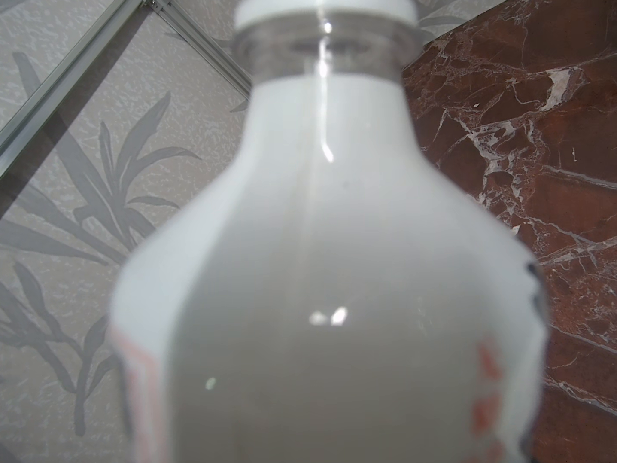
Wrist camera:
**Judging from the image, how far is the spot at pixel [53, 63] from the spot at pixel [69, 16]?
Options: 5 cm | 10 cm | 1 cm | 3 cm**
10 cm

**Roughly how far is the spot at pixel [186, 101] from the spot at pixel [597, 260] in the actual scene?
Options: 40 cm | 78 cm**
78 cm

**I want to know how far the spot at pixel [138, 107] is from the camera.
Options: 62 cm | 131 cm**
62 cm

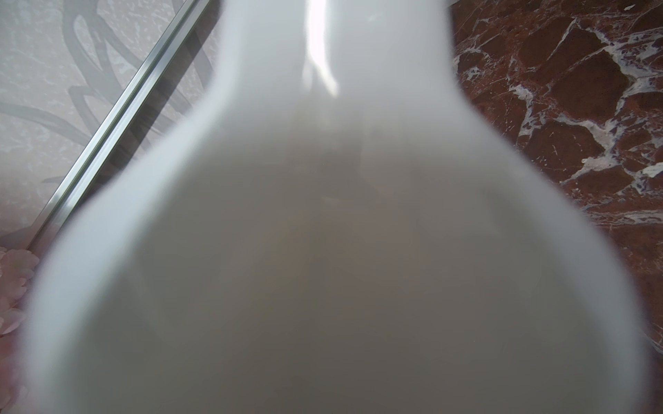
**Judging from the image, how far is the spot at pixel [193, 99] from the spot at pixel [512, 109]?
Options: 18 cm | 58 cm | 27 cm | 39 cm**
58 cm

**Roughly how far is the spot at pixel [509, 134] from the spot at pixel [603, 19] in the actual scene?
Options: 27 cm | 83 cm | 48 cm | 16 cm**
16 cm

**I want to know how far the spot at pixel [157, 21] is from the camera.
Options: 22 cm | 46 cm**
46 cm

